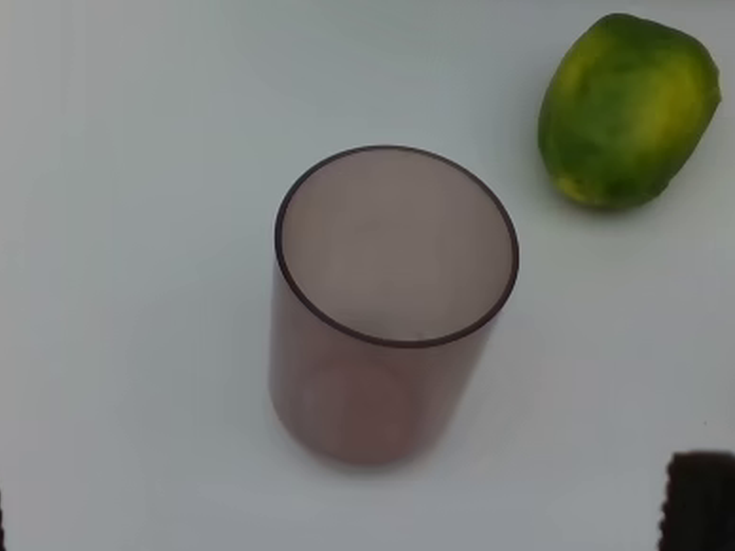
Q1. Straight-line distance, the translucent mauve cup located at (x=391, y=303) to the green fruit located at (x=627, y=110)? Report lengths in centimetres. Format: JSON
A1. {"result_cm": 12.1}

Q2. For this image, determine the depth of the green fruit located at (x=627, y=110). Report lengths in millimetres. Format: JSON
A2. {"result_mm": 431}

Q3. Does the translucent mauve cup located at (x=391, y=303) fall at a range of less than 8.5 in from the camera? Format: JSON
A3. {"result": false}

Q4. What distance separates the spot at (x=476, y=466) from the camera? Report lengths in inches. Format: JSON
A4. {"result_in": 15.9}

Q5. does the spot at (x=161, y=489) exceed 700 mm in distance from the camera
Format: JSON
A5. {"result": false}

